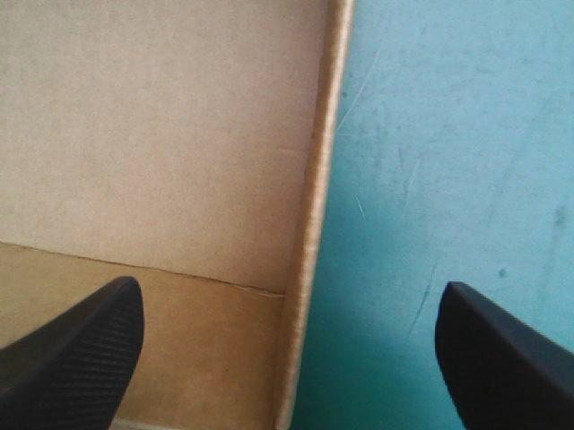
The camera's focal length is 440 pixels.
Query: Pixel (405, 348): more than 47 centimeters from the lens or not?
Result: no
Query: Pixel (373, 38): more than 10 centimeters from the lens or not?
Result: yes
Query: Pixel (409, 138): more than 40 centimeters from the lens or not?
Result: no
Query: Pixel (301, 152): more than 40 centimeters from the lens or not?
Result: no
